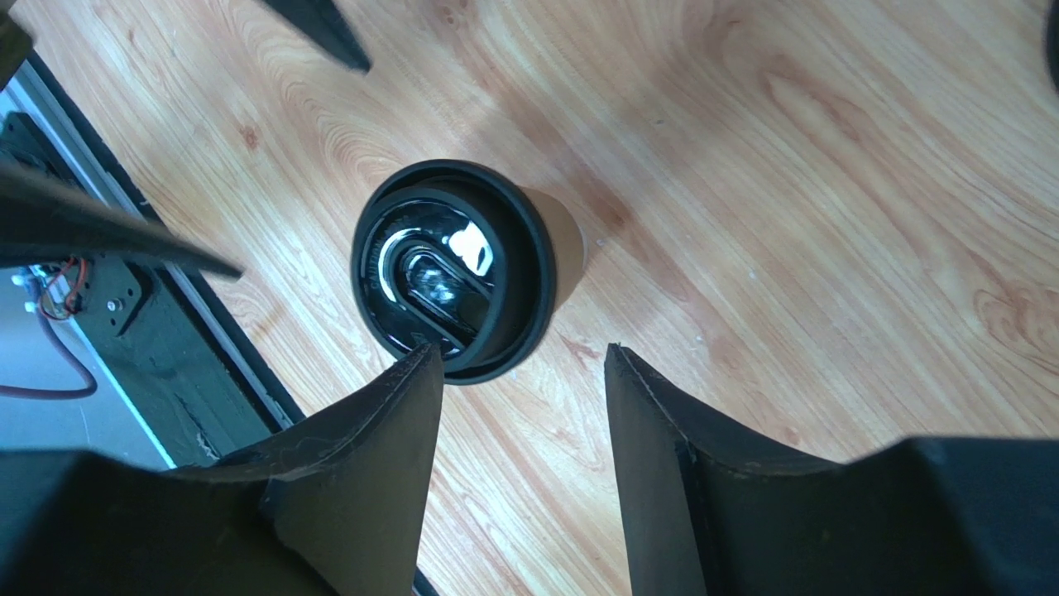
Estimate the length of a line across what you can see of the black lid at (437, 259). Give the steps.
Real span ≈ 8.1 cm
Edges: (359, 220), (549, 316)
Span in pixels = √((549 - 359)² + (316 - 220)²) = 213 px
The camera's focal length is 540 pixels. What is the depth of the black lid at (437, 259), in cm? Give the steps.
Distance = focal length × real span / span in pixels = 540 × 8.1 / 213 = 20.5 cm
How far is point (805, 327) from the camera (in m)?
0.25
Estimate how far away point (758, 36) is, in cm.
23.2
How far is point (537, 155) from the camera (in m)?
0.28
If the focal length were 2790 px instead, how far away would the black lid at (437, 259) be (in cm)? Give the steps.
Distance = focal length × real span / span in pixels = 2790 × 8.1 / 213 = 106.1 cm
